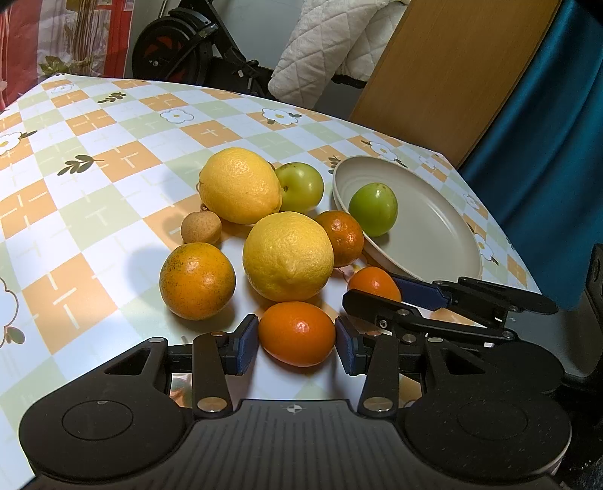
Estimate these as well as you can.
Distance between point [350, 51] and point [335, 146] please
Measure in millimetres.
523 millimeters
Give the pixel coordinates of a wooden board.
[452, 68]
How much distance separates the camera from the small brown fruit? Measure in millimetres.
181 millimeters
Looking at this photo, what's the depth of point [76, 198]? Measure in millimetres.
178 millimeters
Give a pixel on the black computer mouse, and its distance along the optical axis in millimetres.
I'd need a view that shows the black computer mouse, and this one doesn't.
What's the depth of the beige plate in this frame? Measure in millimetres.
309 millimeters
